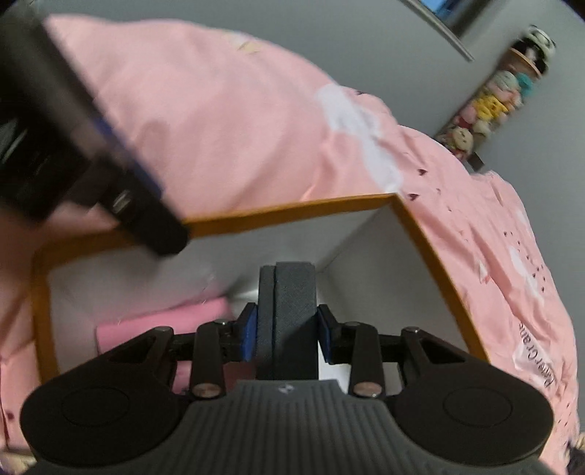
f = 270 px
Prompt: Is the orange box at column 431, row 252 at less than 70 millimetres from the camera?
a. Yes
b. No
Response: b.

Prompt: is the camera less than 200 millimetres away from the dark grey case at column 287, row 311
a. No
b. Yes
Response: b.

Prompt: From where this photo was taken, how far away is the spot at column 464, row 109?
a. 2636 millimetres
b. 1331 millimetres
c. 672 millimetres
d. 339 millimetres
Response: b.

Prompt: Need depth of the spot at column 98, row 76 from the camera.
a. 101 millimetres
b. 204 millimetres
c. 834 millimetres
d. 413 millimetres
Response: a.

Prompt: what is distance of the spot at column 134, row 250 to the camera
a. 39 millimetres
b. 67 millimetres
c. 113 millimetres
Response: c.

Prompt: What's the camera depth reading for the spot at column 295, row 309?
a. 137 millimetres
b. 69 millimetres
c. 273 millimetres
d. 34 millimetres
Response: a.

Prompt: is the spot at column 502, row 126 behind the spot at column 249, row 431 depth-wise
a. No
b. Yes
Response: b.

